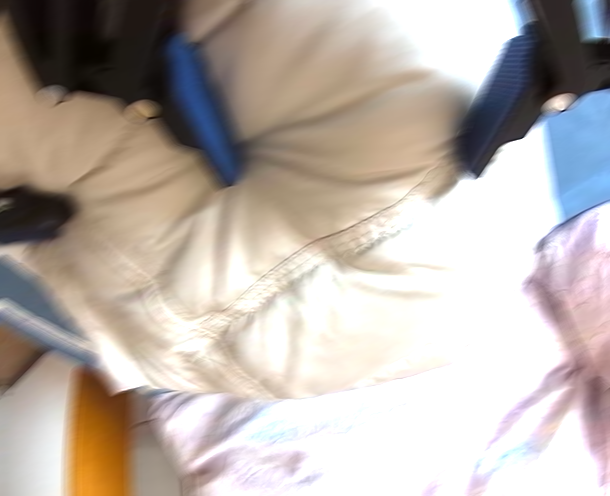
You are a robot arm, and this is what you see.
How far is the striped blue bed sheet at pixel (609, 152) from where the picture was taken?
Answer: 210 mm
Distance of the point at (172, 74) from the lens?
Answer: 69 mm
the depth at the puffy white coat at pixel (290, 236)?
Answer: 122 mm
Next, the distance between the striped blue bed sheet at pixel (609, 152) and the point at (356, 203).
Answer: 281 mm
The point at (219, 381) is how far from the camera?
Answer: 171 mm
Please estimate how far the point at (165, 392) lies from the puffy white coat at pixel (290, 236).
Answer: 488 mm
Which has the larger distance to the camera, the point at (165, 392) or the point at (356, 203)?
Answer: The point at (165, 392)
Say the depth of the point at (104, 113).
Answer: 98 mm
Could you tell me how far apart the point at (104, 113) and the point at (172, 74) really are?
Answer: 48 mm
